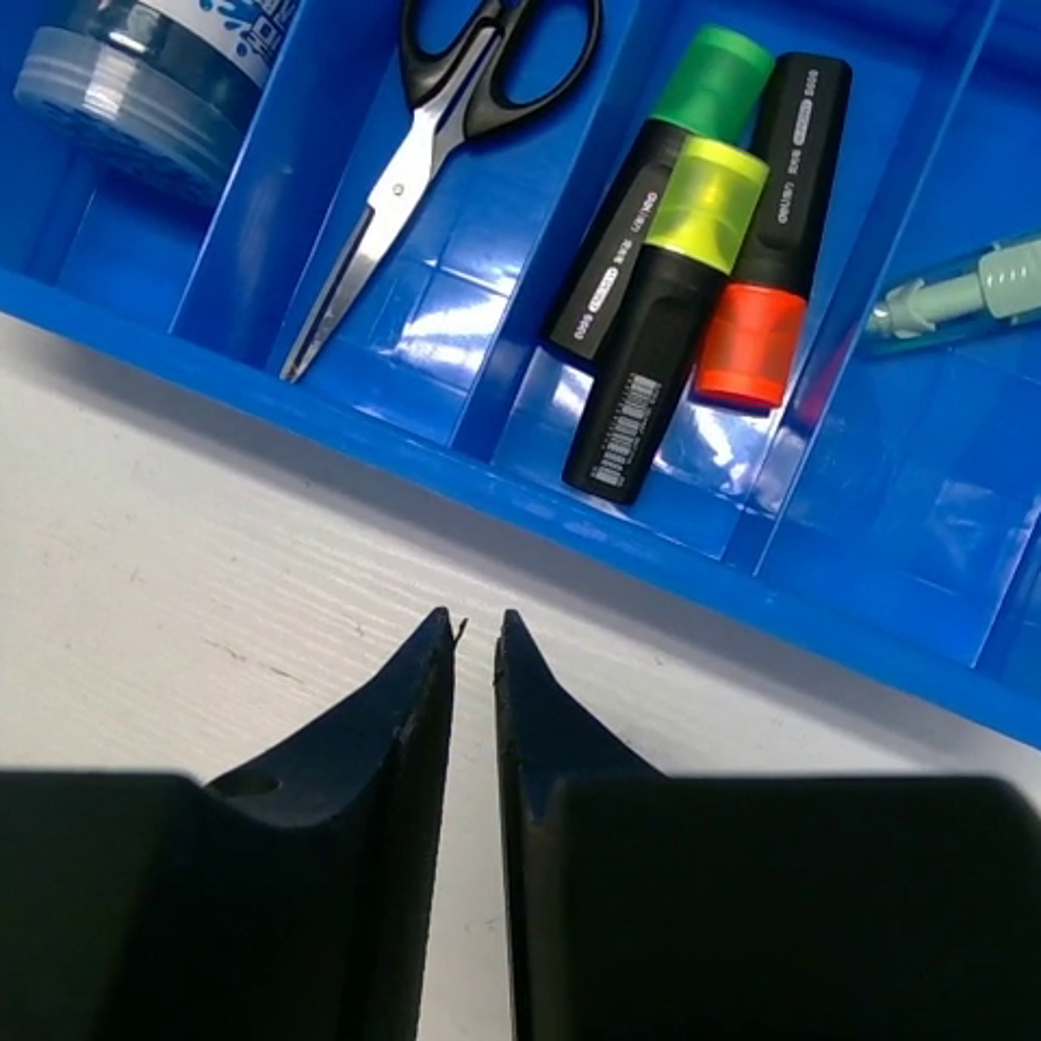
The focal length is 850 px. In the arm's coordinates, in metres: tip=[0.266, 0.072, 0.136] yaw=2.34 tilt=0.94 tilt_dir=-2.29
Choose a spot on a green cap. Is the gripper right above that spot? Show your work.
Green cap: at (714, 92)
Going straight down, the gripper lands at: (535, 602)
Error right in the image: about 0.054 m
Error up in the image: about 0.151 m
Image right, in the arm's axes = (cos(yaw), sin(yaw)) = (cos(2.34), sin(2.34)) = (-0.696, 0.718)
Image up, in the arm's axes = (-sin(yaw), cos(yaw)) = (-0.718, -0.696)
Move = error right * image right + error up * image up = 0.054 * (-0.696, 0.718) + 0.151 * (-0.718, -0.696) = (-0.146, -0.066) m
Goal = tip + move = (0.266, 0.072) + (-0.146, -0.066) = (0.120, 0.006) m
Distance to move = sqrt((-0.146)^2 + (-0.066)^2) = 0.160 m
Lined up (within 0.02 m)? 0.160 >= 0.02, so no
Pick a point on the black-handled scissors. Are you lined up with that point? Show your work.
Black-handled scissors: at (454, 87)
Going straight down, the gripper lands at: (535, 602)
Error right in the image: about -0.025 m
Error up in the image: about 0.162 m
Image right, in the arm's axes = (cos(yaw), sin(yaw)) = (cos(2.34), sin(2.34)) = (-0.696, 0.718)
Image up, in the arm's axes = (-sin(yaw), cos(yaw)) = (-0.718, -0.696)
Move = error right * image right + error up * image up = -0.025 * (-0.696, 0.718) + 0.162 * (-0.718, -0.696) = (-0.099, -0.131) m
Goal = tip + move = (0.266, 0.072) + (-0.099, -0.131) = (0.167, -0.059) m
Distance to move = sqrt((-0.099)^2 + (-0.131)^2) = 0.164 m
Lined up (within 0.02 m)? 0.164 >= 0.02, so no
